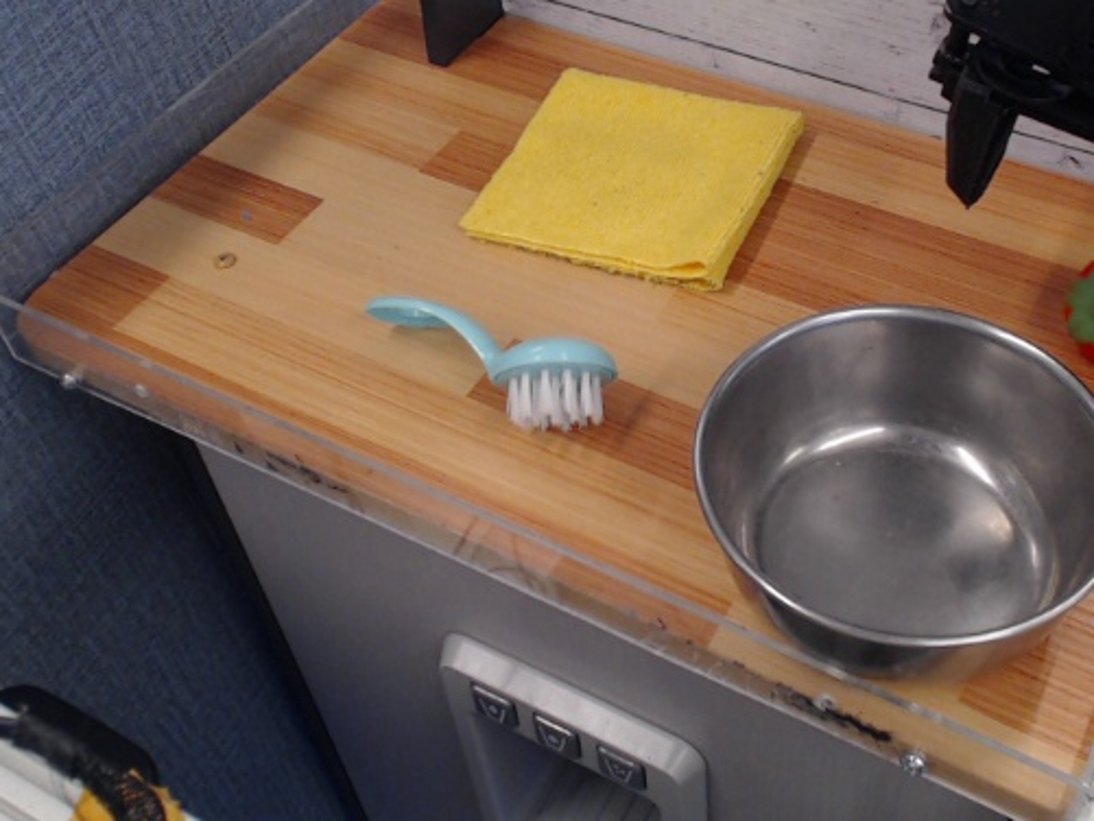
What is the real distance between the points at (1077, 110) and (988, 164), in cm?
3.9
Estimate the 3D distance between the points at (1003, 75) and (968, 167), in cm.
3.5
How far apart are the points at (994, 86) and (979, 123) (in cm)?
1.4
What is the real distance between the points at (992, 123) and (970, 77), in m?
0.016
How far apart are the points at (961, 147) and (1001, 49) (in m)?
0.033
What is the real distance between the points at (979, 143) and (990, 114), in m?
0.013
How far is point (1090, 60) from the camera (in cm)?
36.2
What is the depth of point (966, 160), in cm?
40.8
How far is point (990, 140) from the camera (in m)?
0.397
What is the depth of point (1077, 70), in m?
0.367
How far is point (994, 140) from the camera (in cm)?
40.2
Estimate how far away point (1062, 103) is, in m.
0.386
